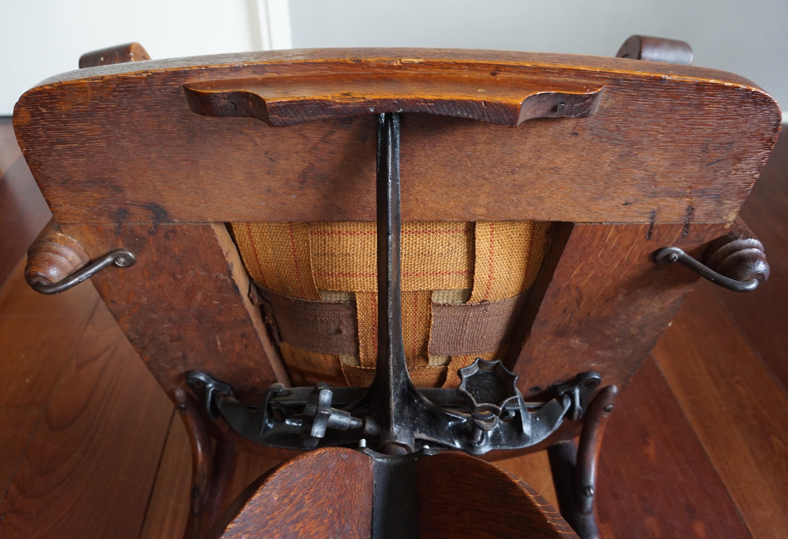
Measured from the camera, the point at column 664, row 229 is 52.6 centimeters away.
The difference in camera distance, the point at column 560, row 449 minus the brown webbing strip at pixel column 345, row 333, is 14.6 centimeters.
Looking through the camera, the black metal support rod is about 51.7 centimeters away.
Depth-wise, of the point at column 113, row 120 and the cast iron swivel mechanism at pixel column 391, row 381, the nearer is the point at column 113, row 120.
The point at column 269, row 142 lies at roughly 48.2 centimeters from the camera.
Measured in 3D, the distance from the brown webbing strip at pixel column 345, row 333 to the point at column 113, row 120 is 24.0 centimeters.
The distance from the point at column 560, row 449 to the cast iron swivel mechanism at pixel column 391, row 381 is 28.9 centimeters.
